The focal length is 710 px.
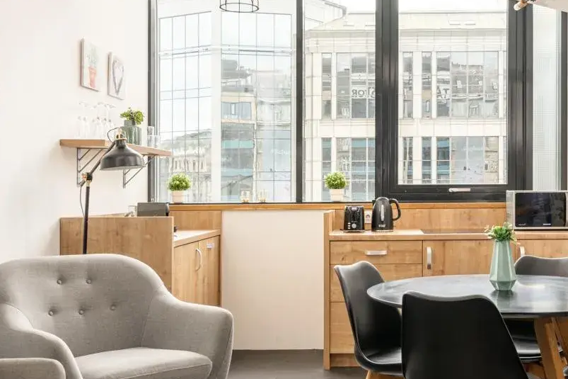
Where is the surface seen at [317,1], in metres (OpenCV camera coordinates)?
(0.26, -1.46, 5.50)

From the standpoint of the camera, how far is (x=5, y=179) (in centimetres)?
343

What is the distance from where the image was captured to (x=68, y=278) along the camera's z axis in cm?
337

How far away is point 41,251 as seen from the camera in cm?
380

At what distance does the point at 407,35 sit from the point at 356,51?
412mm

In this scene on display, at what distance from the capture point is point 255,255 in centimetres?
530

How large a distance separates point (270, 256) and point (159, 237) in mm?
1443

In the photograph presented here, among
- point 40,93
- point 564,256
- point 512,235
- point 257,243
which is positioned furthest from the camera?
point 257,243

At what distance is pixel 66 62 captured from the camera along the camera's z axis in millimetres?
4085

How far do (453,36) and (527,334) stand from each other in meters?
2.77

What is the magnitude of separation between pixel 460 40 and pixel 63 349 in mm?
3847

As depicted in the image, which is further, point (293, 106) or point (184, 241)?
point (293, 106)

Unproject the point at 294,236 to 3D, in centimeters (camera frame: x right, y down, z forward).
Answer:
(8, 34, 527)

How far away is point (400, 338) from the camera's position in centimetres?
326

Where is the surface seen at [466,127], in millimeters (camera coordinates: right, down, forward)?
(1414, -477, 5398)

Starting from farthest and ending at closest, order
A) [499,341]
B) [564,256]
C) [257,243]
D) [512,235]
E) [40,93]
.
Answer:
[257,243]
[564,256]
[40,93]
[512,235]
[499,341]

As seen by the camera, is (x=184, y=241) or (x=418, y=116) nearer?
(x=184, y=241)

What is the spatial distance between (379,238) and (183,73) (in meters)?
2.11

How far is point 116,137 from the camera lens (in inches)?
185

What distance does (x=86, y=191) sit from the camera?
3.94 metres

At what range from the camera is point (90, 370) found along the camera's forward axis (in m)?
2.85

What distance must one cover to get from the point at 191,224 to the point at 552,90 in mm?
2906

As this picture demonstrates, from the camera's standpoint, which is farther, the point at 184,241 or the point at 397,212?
the point at 397,212
